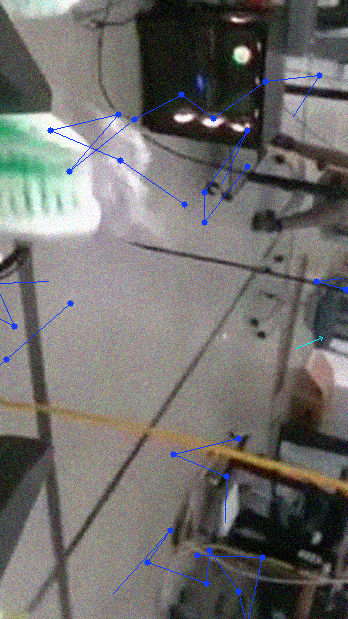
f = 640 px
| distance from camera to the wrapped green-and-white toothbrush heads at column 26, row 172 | 12cm |
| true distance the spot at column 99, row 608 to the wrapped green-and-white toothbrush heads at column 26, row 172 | 342cm |
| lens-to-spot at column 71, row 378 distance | 236cm |
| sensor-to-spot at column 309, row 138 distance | 336cm |
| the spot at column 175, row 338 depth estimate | 331cm |
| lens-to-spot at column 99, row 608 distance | 321cm |
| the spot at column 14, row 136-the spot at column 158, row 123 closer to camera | The spot at column 14, row 136 |
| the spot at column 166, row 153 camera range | 263cm |
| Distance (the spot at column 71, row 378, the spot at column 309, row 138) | 189cm |
